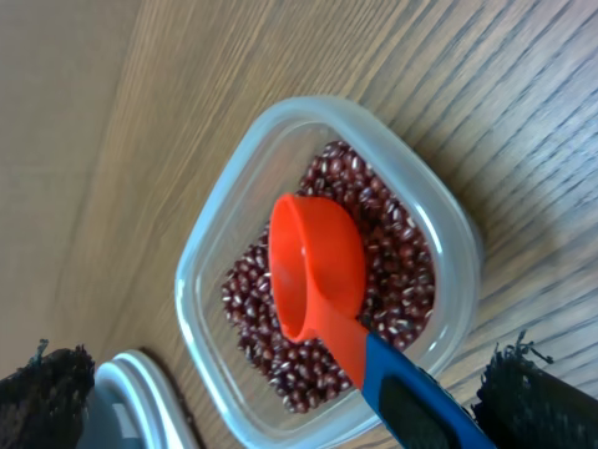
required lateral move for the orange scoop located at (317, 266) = right
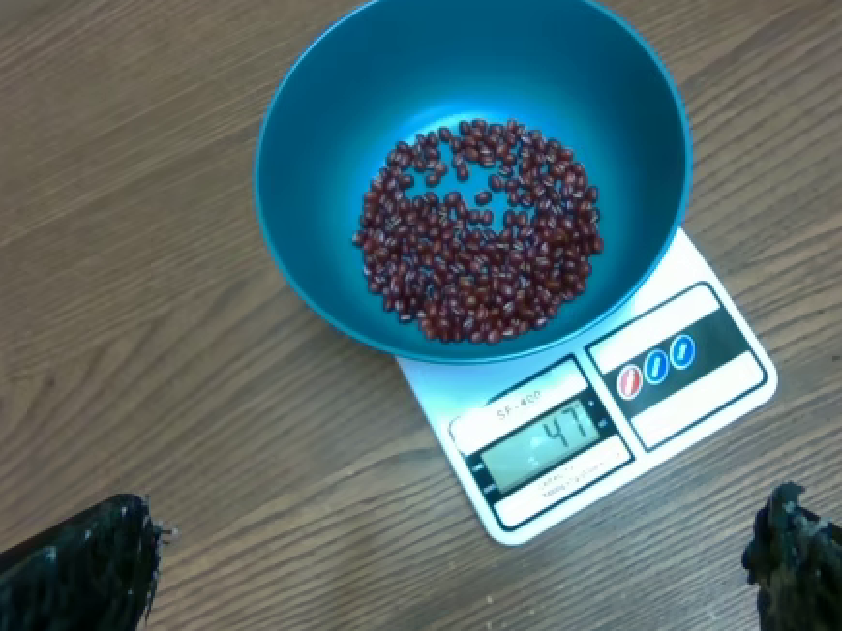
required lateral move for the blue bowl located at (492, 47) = right
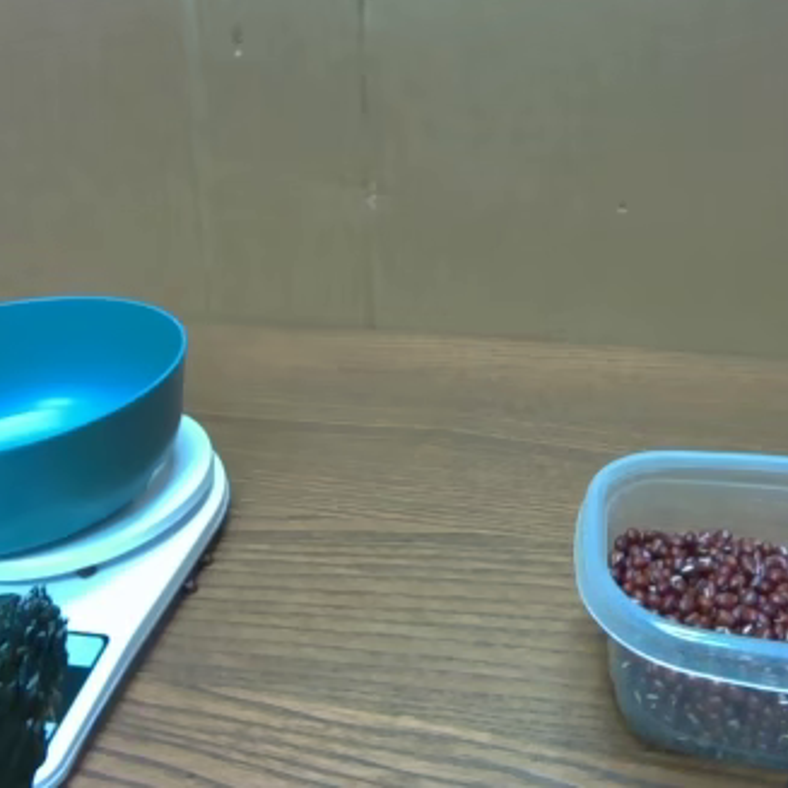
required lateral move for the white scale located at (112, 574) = left
